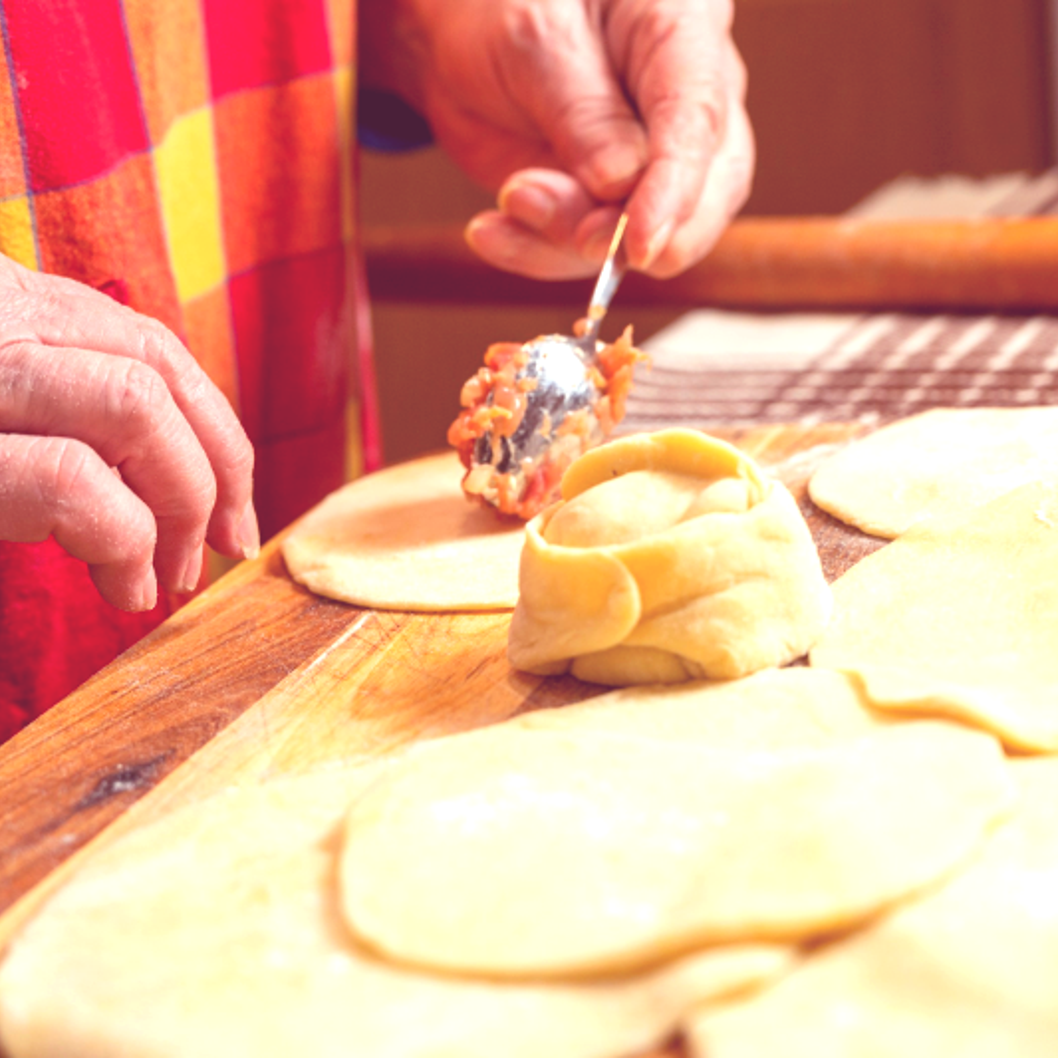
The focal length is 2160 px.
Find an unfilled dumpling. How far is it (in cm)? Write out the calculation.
Position in the image: (650, 842)
Edge pixels: (340, 878), (1007, 800)
Size in pixels = √((1007 - 340)² + (878 - 800)²) = 672 px
True size ≈ 11.9 cm
Depth = focal length · true size / size in pixels = 2160 · 11.9 / 672 = 38.2 cm
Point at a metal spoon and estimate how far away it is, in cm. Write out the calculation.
Position in the image: (556, 380)
Edge pixels: (507, 473), (626, 215)
Size in pixels = √((626 - 507)² + (473 - 215)²) = 284 px
True size ≈ 7.2 cm
Depth = focal length · true size / size in pixels = 2160 · 7.2 / 284 = 54.8 cm
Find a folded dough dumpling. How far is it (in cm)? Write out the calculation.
Position in the image: (665, 566)
Edge pixels: (523, 586), (816, 550)
Size in pixels = √((816 - 523)² + (586 - 550)²) = 295 px
True size ≈ 6.2 cm
Depth = focal length · true size / size in pixels = 2160 · 6.2 / 295 = 45.4 cm
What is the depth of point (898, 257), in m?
0.742
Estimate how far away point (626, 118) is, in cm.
64.5
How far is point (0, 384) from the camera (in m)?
0.444
